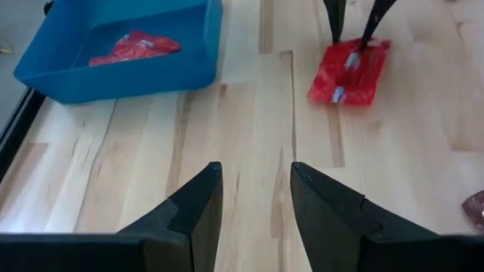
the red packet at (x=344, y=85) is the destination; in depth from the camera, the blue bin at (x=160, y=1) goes closer
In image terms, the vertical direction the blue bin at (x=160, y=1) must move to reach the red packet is down.
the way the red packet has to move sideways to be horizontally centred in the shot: left.
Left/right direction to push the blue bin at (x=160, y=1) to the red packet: right.
